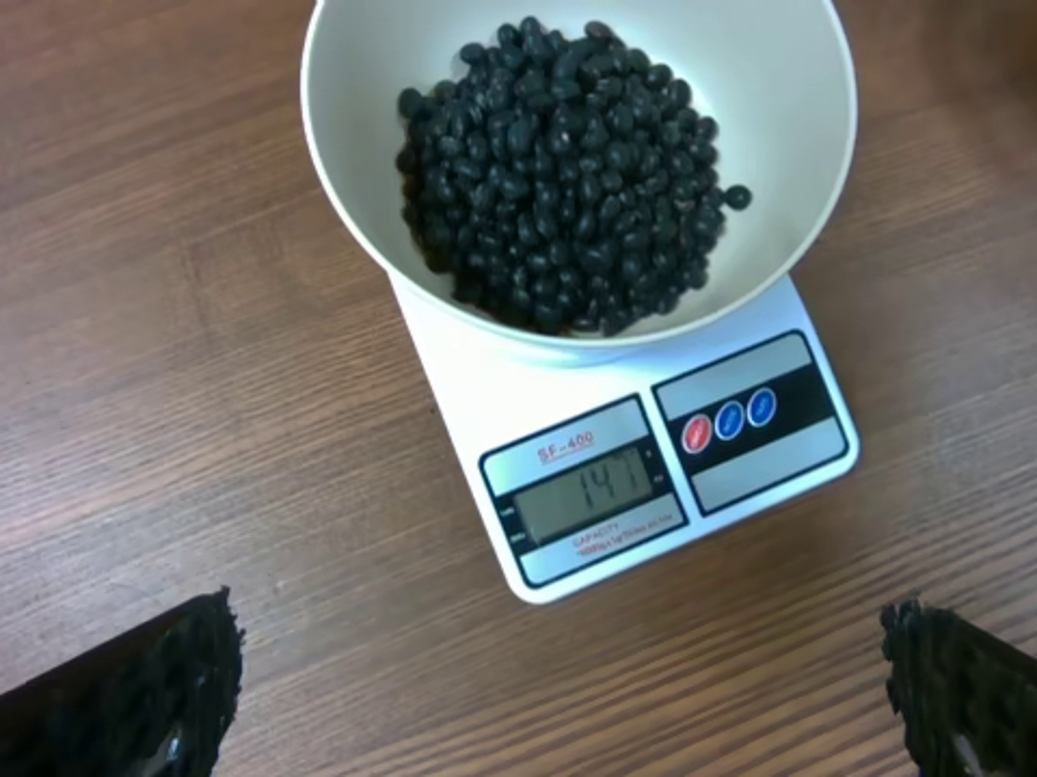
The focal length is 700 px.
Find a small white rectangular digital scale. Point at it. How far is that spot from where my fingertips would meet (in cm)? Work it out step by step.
Where the fingertips would meet: pixel (574, 638), depth: about 9.5 cm
Small white rectangular digital scale: pixel (638, 450), depth: about 27.5 cm
Forward = object depth - fingertip depth = 27.5 - 9.5 = 18.0 cm
Right of the fingertips: about 2.3 cm
Down from the fingertips: about -1.0 cm
Distance = sqrt(forward^2 + right^2 + down^2) = sqrt(18.0^2 + 2.3^2 + (-1.0)^2) = 18.2 cm
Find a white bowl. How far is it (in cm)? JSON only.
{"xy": [759, 55], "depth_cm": 25.1}
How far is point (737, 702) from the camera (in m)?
0.279
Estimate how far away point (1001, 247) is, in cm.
32.4
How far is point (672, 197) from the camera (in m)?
0.264
